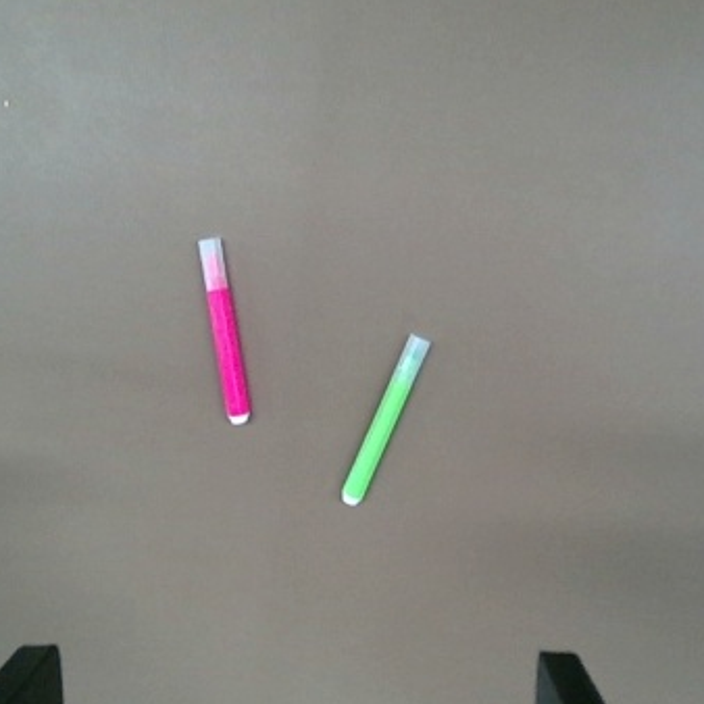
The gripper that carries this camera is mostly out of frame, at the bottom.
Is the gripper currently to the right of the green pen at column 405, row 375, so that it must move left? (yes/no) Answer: No.
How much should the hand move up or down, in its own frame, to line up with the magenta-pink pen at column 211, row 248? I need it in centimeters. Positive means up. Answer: 10.3
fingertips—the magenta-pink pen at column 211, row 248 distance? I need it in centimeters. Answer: 43.8
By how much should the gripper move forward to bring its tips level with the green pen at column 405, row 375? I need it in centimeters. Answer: 41.3
